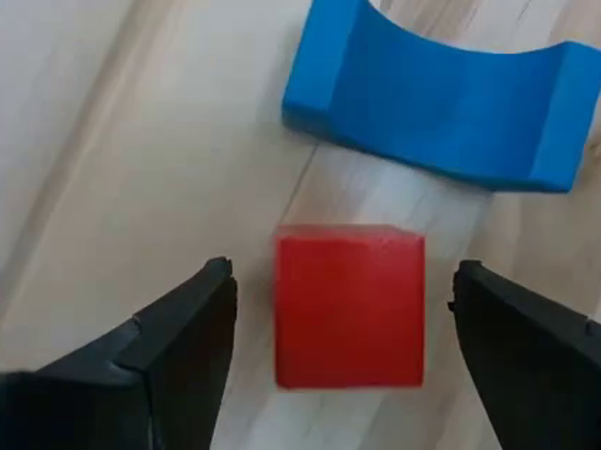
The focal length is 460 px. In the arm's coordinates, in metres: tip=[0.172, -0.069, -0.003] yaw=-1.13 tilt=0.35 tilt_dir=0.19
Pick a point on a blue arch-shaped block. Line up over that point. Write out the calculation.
Blue arch-shaped block: pixel (442, 82)
Going straight down, the gripper lands at: (346, 279)
Offset right in the image ≈ 0.020 m
Offset up in the image ≈ 0.045 m
Image right, in the arm's axes = (cos(yaw), sin(yaw)) = (cos(-1.13), sin(-1.13)) = (0.427, -0.904)
Image up, in the arm's axes = (-sin(yaw), cos(yaw)) = (0.904, 0.427)
Move = offset right × image right + offset up × image up = 0.020 × (0.427, -0.904) + 0.045 × (0.904, 0.427) = (0.049, 0.001) m
New position = tip + move = (0.172, -0.069) + (0.049, 0.001) = (0.221, -0.068) m
Length of the move = √(0.049² + 0.001²) = 0.049 m
Already lined up (within 0.02 m)? 0.049 ≥ 0.02, so no
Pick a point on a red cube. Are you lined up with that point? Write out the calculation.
Red cube: pixel (349, 306)
Going straight down, the gripper lands at: (346, 279)
Offset right in the image ≈ -0.004 m
Offset up in the image ≈ -0.001 m
Image right, in the arm's axes = (cos(yaw), sin(yaw)) = (cos(-1.13), sin(-1.13)) = (0.427, -0.904)
Image up, in the arm's axes = (-sin(yaw), cos(yaw)) = (0.904, 0.427)
Move = offset right × image right + offset up × image up = -0.004 × (0.427, -0.904) + (-0.001) × (0.904, 0.427) = (-0.003, 0.003) m
New position = tip + move = (0.172, -0.069) + (-0.003, 0.003) = (0.169, -0.066) m
Length of the move = √((-0.003)² + 0.003²) = 0.004 m
Lined up (within 0.02 m)? 0.004 < 0.02, so yes
